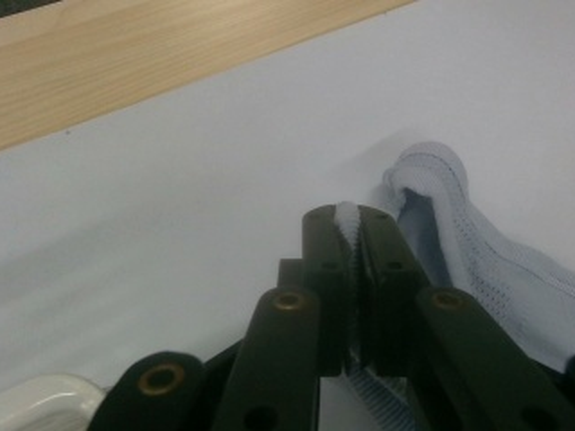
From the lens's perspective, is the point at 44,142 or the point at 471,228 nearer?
the point at 471,228

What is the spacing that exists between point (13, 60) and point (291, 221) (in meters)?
0.199

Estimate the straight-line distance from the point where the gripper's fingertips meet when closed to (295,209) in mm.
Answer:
97

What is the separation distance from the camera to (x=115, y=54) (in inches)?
9.81

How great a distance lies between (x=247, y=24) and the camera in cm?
26.4

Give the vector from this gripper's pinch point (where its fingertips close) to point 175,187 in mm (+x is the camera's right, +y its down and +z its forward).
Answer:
(-74, -21, 94)

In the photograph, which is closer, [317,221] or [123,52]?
[317,221]

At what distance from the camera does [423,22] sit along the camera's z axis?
250mm

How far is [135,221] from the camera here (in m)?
0.199

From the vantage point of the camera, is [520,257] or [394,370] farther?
[520,257]

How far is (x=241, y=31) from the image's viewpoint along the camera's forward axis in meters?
0.262

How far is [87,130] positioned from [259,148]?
0.092m

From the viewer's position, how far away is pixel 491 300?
0.601ft

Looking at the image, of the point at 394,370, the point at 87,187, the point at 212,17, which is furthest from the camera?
the point at 212,17

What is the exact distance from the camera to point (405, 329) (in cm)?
7.8

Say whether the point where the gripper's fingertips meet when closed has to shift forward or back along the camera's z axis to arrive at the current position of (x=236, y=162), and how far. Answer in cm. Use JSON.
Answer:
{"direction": "forward", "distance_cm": 10.0}

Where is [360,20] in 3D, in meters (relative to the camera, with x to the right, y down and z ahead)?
(0.047, -0.125, 0.246)

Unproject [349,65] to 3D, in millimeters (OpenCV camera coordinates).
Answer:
(38, -92, 236)

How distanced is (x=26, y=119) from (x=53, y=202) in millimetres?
69

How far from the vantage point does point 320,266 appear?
8.4cm

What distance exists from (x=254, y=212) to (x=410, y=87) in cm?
12.4

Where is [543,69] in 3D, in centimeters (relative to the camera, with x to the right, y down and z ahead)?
(16.9, -9.7, 24.8)

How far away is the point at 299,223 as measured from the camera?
20.6cm

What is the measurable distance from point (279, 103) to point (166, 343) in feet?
0.464

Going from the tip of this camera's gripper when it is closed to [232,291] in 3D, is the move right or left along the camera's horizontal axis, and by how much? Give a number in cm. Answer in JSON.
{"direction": "left", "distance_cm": 4.2}

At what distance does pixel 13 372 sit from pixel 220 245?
105mm

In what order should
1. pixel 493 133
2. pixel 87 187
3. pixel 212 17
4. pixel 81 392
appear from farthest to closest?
pixel 212 17 > pixel 493 133 > pixel 87 187 > pixel 81 392
